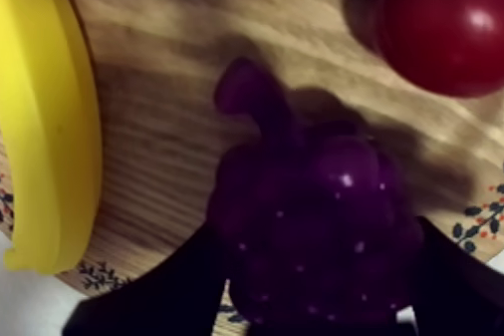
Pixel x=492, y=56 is 5 centimeters above the table.
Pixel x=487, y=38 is 5 centimeters above the table.
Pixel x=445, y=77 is 4 centimeters above the table.
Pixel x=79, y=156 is 3 centimeters above the table.
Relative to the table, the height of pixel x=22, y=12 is 3 centimeters.
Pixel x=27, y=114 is 4 centimeters above the table.
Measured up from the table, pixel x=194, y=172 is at 0 centimeters.
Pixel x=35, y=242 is 4 centimeters above the table.
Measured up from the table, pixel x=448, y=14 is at 4 centimeters.
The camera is 13 centimeters above the table.
